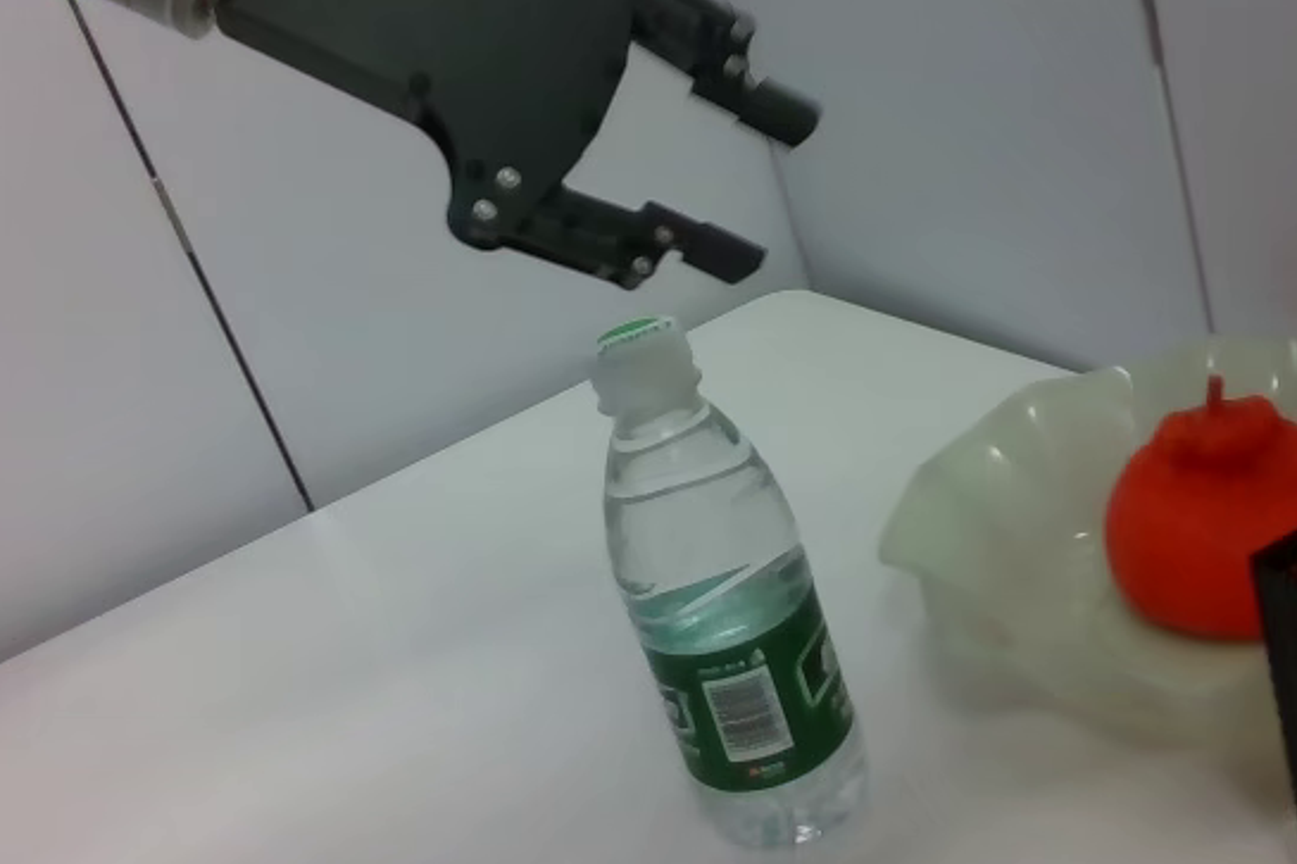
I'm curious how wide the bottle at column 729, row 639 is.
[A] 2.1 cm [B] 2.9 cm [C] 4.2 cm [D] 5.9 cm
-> D
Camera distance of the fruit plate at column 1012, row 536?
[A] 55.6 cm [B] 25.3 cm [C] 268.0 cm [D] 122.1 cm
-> A
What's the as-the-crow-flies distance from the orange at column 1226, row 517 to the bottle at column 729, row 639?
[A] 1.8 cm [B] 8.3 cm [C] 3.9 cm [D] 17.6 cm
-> D
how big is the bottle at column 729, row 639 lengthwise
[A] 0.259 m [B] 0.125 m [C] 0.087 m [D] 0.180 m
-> D
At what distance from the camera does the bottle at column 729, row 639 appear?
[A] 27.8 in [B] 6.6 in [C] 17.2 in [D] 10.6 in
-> C
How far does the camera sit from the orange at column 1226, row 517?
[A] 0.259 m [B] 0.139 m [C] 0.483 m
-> C
